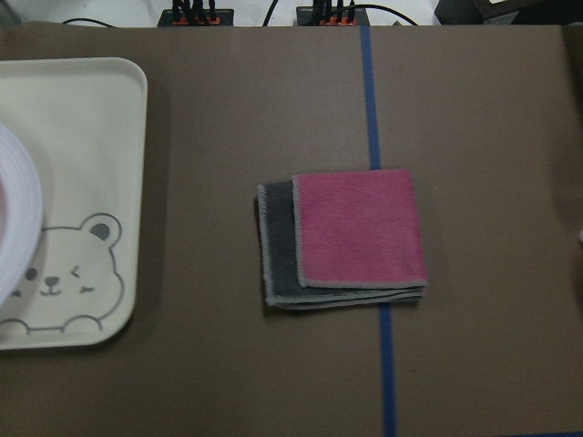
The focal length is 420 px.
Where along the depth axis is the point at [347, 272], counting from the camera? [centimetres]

Somewhere near 34.9 centimetres.

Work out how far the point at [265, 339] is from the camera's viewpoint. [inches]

It's 13.5 inches away.

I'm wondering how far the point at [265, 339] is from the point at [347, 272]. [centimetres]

8.6 centimetres or so.

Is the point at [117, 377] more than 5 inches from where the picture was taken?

yes

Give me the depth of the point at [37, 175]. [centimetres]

Approximately 37.3 centimetres.

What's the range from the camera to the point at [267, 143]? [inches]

Maybe 15.6 inches.

